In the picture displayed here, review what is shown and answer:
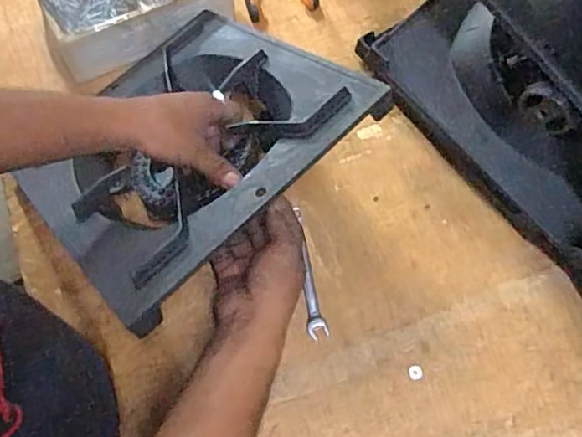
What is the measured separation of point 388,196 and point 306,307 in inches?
6.10

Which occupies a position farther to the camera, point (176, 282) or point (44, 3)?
point (44, 3)

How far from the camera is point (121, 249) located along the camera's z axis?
1.586 feet

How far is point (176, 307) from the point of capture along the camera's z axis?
0.582 metres

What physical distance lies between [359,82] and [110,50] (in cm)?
32.2

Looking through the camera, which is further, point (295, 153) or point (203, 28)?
point (203, 28)

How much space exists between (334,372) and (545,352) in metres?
0.205

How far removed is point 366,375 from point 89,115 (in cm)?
35.0

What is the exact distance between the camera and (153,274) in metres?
0.456

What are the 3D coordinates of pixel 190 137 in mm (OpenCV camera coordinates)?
(-93, -74, 515)

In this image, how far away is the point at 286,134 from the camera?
506mm

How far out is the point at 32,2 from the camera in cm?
73.2

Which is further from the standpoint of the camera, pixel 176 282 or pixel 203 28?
pixel 203 28

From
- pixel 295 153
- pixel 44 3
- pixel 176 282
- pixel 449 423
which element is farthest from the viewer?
pixel 44 3

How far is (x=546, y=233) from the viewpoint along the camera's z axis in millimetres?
595

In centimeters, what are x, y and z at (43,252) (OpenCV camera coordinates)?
(-26.5, 3.5, 60.1)

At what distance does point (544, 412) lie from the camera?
0.569 meters

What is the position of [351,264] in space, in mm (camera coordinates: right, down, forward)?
(60, 46, 611)

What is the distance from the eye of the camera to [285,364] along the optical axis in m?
0.565

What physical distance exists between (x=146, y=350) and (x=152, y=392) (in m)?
0.040

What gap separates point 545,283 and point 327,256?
8.64 inches

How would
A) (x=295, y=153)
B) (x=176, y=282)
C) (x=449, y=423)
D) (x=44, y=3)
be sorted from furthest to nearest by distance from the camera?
(x=44, y=3), (x=449, y=423), (x=295, y=153), (x=176, y=282)

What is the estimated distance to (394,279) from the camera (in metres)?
0.604
